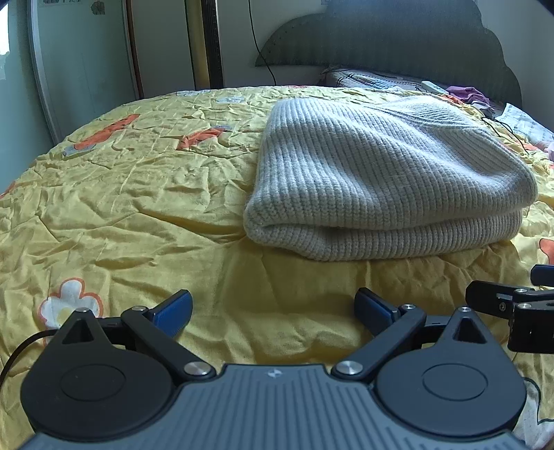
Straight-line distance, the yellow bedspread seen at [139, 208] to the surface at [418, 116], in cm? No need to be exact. 30
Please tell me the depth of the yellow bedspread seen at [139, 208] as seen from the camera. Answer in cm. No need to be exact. 23
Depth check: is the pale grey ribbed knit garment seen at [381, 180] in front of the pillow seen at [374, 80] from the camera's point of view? yes
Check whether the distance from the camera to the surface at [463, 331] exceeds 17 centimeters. no
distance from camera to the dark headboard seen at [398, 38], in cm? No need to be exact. 109
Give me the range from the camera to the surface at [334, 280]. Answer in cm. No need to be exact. 16
